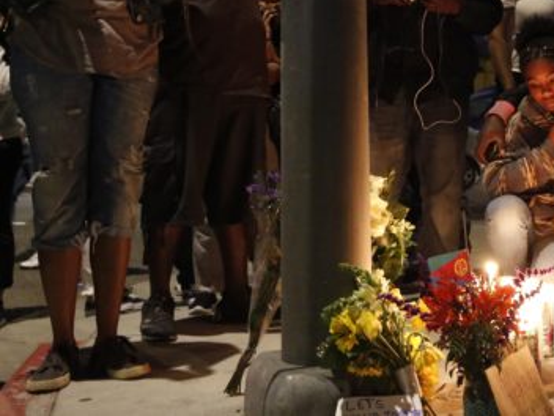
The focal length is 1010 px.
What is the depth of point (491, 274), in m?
3.494
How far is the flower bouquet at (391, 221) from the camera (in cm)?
346.3
